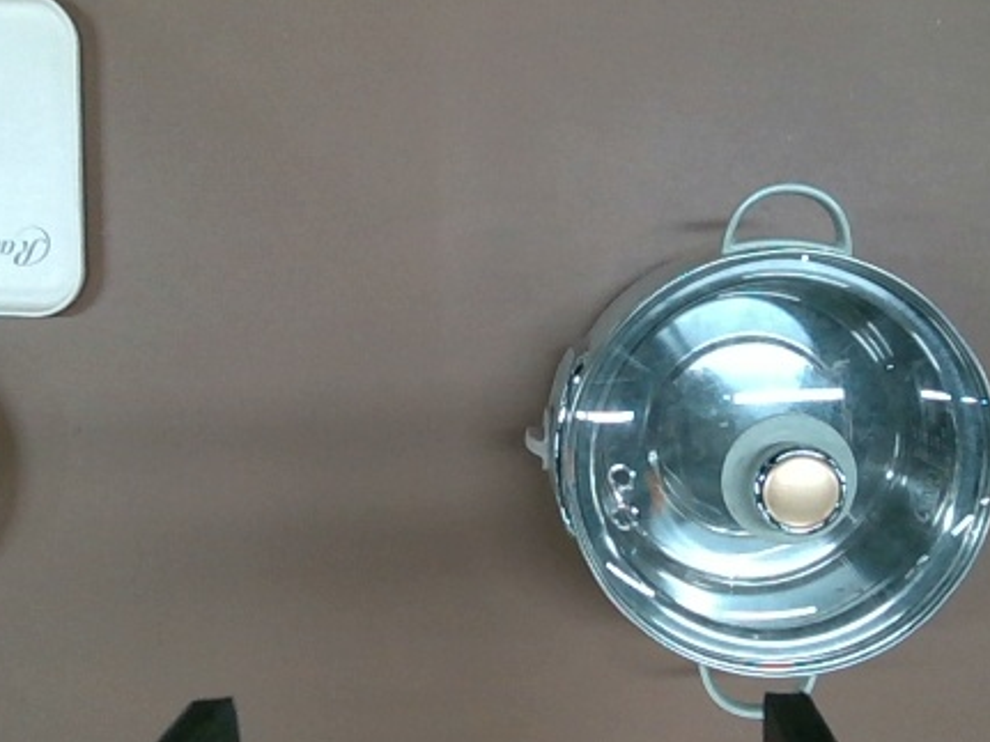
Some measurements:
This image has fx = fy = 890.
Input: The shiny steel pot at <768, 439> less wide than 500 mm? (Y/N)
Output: Y
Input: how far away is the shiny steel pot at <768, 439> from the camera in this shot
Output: 45.6 cm
